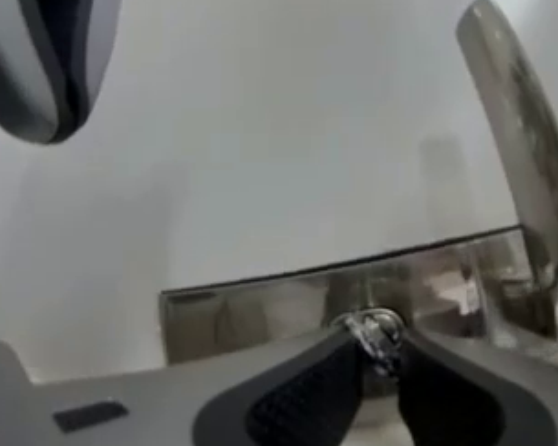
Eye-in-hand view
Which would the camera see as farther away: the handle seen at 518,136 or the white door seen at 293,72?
The more distant is the white door.
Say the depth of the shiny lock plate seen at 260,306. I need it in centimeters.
Maybe 15.1 cm.
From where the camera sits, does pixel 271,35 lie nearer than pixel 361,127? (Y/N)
N.
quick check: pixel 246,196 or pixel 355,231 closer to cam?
Pixel 355,231 is closest.
